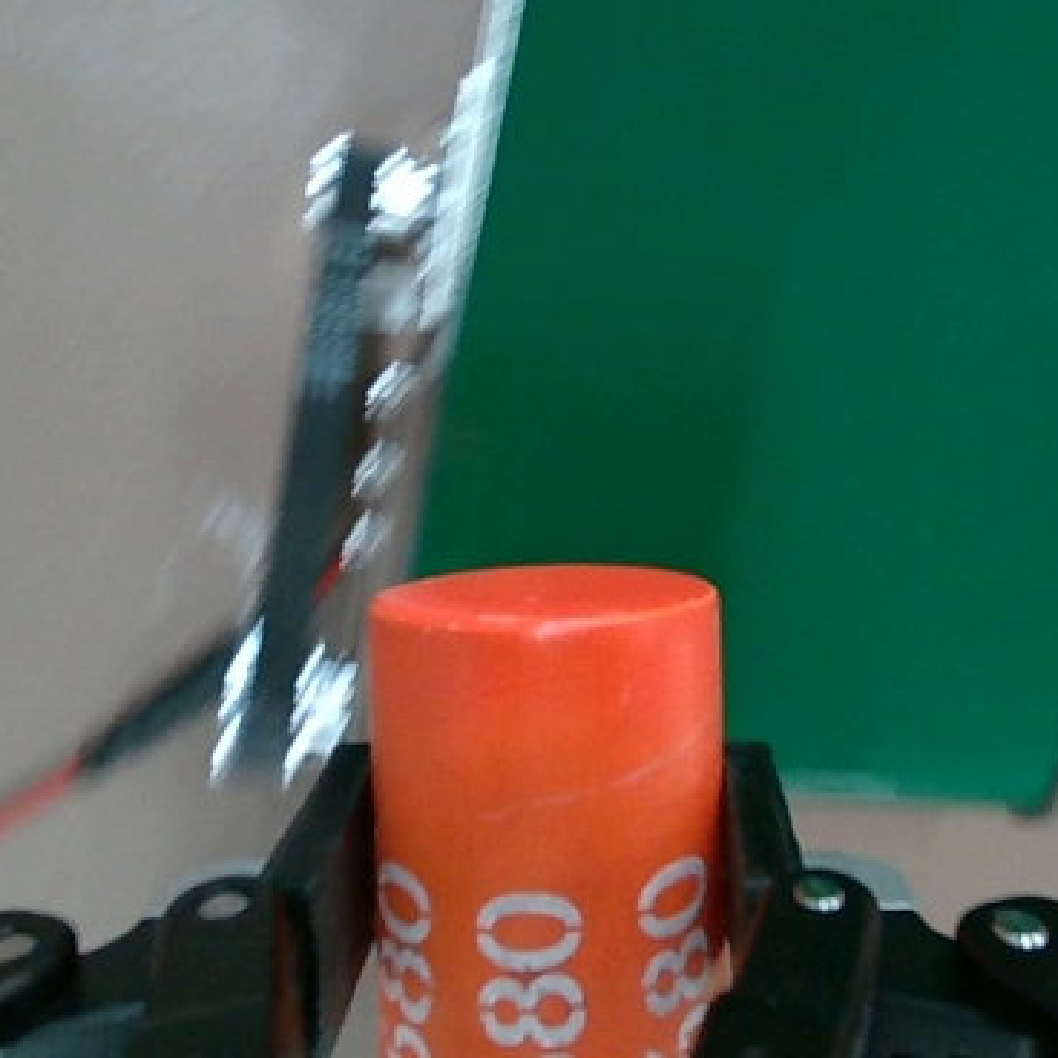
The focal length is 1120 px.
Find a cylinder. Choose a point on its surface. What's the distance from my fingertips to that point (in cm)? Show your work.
Where the fingertips would meet: pixel (554, 802), depth ≈ 16.4 cm
Cylinder: pixel (547, 700), depth ≈ 12.2 cm
Forward = object depth - fingertip depth = 12.2 - 16.4 = -4.2 cm
Right of the fingertips ≈ 0.2 cm
Down from the fingertips ≈ -2.7 cm
Straight-line distance = √(forward² + right² + down²) = √((-4.2)² + 0.2² + (-2.7)²) = 5.0 cm
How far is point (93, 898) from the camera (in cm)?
26.2
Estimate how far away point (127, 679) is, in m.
0.259
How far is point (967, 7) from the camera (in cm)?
22.1
